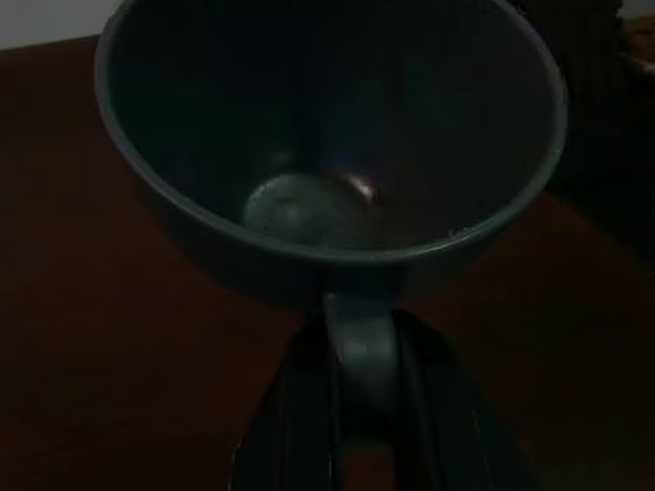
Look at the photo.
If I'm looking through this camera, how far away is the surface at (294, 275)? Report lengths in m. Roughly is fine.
approximately 0.09 metres

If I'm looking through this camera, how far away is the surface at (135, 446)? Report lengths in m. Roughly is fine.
approximately 0.23 metres

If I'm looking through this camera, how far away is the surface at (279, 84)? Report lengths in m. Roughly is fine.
approximately 0.15 metres

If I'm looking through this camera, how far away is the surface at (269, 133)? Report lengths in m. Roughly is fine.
approximately 0.16 metres

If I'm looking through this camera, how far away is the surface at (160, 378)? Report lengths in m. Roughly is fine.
approximately 0.26 metres

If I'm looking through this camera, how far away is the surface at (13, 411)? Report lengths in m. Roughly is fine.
approximately 0.24 metres

